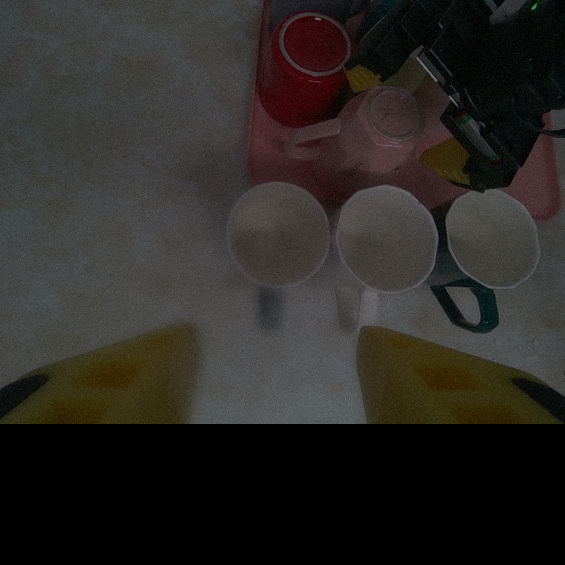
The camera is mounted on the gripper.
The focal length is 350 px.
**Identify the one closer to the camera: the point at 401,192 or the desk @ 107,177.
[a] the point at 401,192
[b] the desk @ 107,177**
a

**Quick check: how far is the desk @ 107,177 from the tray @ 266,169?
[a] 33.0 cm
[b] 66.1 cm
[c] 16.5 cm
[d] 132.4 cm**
c

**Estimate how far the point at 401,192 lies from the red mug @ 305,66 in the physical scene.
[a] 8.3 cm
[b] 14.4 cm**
b

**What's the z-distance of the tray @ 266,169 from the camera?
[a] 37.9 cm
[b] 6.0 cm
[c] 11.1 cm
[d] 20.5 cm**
a

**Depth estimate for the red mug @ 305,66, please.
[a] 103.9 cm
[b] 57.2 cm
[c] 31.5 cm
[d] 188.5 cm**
c

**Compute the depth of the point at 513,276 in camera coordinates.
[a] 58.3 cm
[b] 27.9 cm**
b

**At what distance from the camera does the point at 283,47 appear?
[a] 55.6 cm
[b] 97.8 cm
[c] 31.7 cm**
c

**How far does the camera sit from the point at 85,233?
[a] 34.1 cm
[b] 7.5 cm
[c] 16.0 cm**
a

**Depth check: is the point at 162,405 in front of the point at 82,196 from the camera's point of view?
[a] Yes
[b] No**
a

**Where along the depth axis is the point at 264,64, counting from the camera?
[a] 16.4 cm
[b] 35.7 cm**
b

